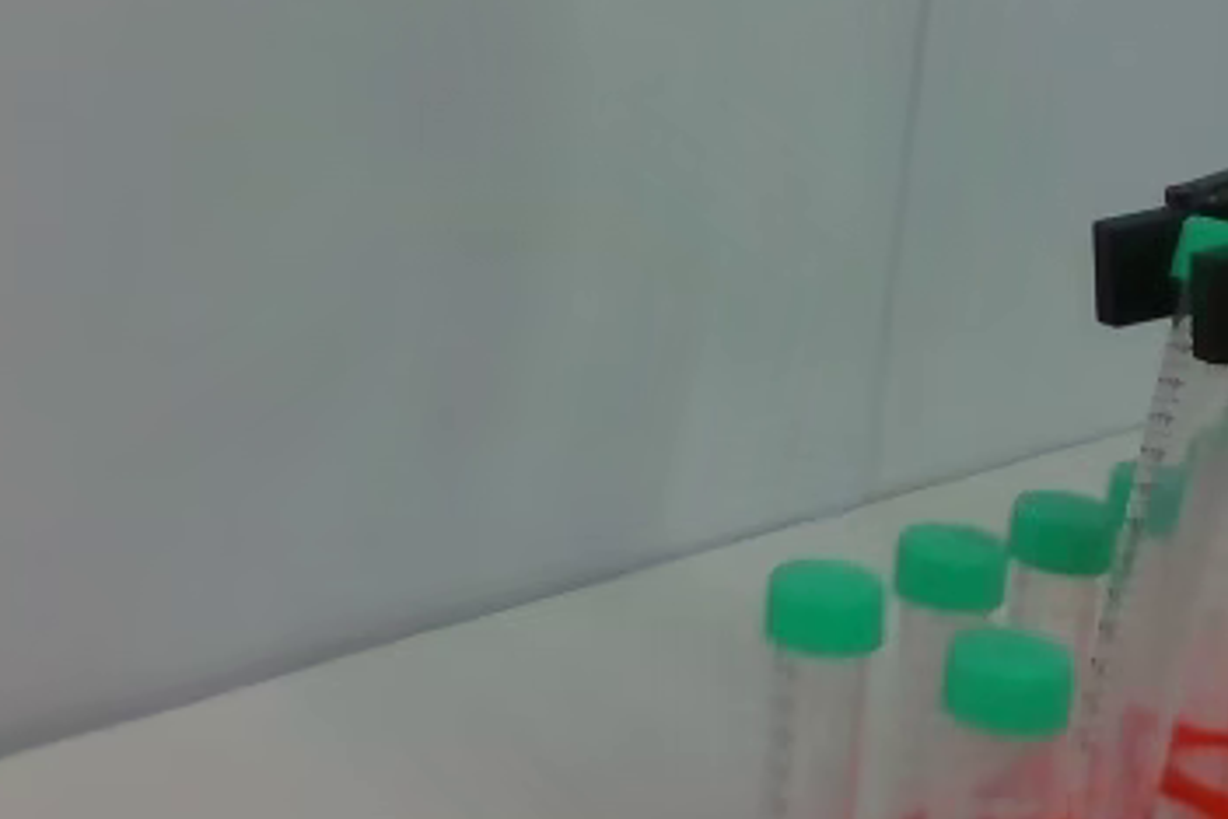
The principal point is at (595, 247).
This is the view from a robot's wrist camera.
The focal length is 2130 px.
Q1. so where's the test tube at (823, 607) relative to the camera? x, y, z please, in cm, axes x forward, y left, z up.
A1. (36.7, -3.9, -6.2)

